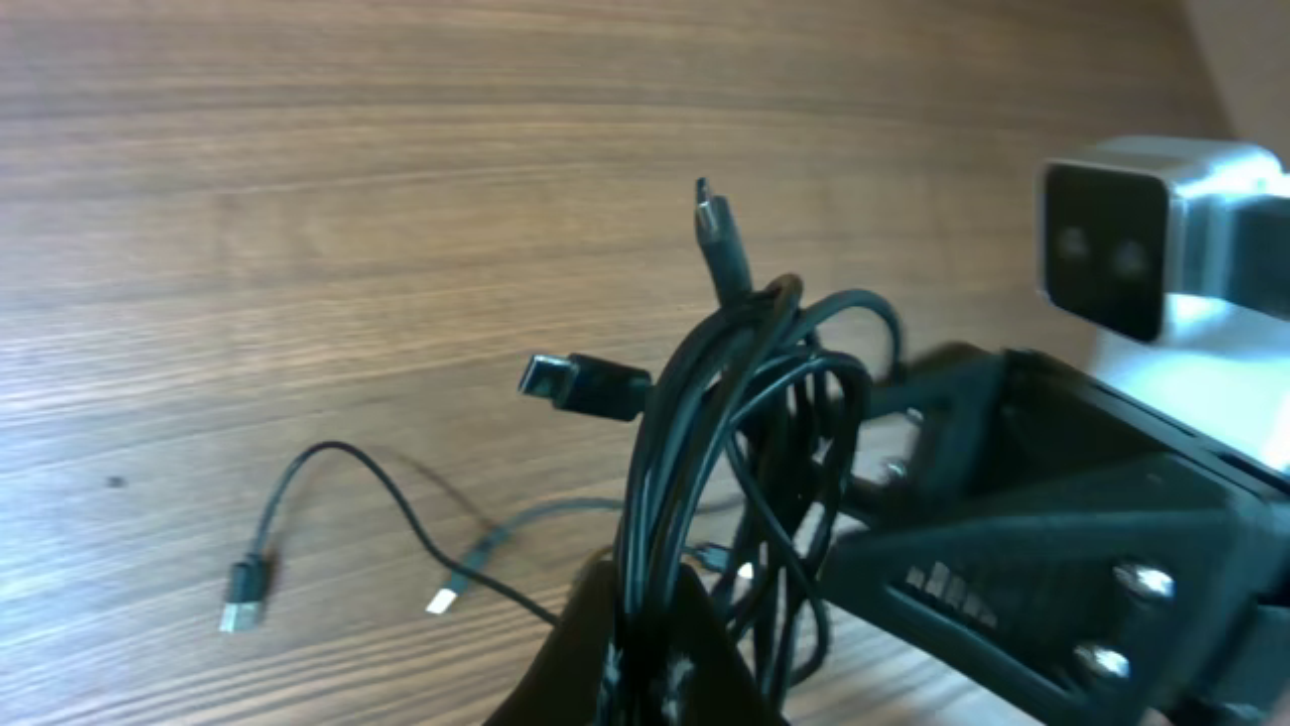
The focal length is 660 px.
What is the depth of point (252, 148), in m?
0.332
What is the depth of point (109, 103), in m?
0.314
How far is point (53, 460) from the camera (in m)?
0.274
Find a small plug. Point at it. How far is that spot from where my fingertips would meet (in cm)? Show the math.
Where the fingertips would meet: pixel (639, 596), depth ≈ 9.5 cm
Small plug: pixel (248, 575), depth ≈ 28.9 cm
Ahead = object depth - fingertip depth = 28.9 - 9.5 = 19.4 cm
Right of the fingertips ≈ -17.6 cm
Down from the fingertips ≈ 6.0 cm
Total distance = √(ahead² + right² + down²) = √(19.4² + (-17.6)² + 6.0²) = 26.9 cm
